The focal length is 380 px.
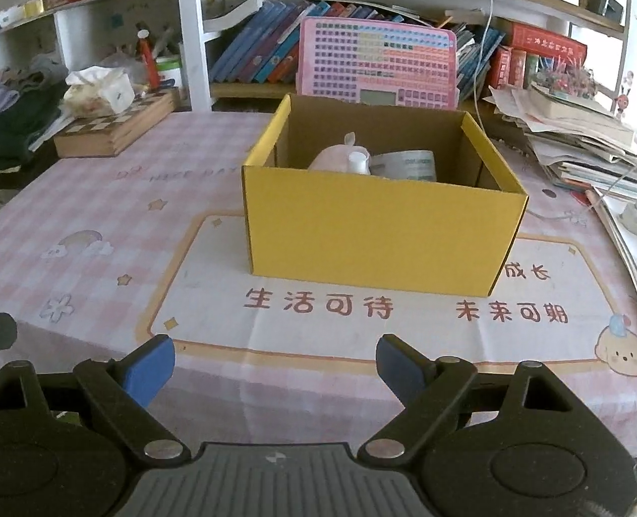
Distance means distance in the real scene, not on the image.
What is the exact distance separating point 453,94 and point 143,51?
66.6 centimetres

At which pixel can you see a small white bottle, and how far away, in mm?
(358,162), 279 mm

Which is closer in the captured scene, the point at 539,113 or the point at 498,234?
the point at 498,234

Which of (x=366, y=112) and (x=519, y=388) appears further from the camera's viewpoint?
(x=366, y=112)

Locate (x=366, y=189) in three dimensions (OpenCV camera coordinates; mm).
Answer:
(38, -54, 289)

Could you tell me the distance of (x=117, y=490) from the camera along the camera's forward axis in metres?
0.040

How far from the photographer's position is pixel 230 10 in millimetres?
638

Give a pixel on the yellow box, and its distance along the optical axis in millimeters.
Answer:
[380,227], 311 millimeters

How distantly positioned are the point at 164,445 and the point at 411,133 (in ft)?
1.555

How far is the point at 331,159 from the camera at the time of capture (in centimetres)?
40.9

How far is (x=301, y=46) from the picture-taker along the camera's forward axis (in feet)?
2.176

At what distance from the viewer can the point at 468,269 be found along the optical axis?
33.2cm

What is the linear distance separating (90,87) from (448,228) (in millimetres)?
675

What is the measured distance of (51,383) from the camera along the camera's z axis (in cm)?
6.8

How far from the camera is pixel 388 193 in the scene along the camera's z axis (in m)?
0.289

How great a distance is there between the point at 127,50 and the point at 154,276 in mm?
808

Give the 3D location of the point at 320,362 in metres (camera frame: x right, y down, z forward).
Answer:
(0.003, 0.083, 0.294)

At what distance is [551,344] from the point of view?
308 millimetres

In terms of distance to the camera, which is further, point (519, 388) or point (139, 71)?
point (139, 71)

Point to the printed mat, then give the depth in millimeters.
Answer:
[387, 308], 340 millimeters

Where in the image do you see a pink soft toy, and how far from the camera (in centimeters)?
[334,156], 41.0 centimeters
